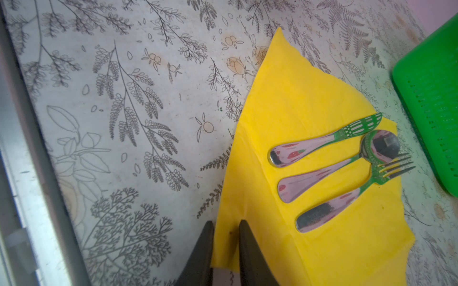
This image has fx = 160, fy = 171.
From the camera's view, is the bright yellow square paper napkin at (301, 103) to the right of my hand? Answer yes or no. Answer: yes
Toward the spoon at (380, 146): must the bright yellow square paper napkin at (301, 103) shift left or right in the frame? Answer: right
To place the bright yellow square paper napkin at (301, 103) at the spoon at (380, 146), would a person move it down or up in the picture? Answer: down
